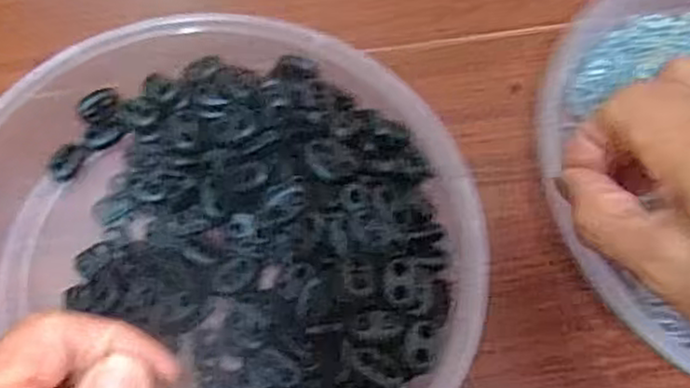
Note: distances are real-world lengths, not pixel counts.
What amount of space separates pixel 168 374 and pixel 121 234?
0.123 meters

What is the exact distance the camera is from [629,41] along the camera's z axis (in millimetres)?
383

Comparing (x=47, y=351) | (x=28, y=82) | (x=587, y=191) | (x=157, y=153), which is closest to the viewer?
(x=47, y=351)

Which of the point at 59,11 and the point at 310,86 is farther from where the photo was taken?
the point at 59,11

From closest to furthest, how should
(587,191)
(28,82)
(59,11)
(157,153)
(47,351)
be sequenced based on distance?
1. (47,351)
2. (587,191)
3. (28,82)
4. (157,153)
5. (59,11)

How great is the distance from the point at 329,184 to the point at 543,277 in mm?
107

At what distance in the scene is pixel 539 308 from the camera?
1.068 feet

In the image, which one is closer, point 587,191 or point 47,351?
point 47,351

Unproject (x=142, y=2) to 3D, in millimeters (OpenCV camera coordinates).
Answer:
(-118, -111, 407)

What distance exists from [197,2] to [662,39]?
9.77 inches

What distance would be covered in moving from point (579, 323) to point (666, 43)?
0.512 ft

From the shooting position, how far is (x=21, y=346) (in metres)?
0.191

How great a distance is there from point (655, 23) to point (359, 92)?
0.166 m

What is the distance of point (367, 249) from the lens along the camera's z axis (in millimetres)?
289

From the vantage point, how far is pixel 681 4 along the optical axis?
40.1 centimetres

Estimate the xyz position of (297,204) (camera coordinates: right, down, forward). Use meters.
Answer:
(-0.021, 0.005, 0.302)

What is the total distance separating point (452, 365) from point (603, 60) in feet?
0.619

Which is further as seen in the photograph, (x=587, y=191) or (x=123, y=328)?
(x=587, y=191)

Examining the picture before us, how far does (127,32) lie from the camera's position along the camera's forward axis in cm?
32.1

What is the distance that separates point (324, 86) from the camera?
12.76 inches

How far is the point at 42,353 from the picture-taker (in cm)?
19.5

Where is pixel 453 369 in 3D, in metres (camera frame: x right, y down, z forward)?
(0.041, 0.067, 0.270)

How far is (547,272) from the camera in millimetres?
329
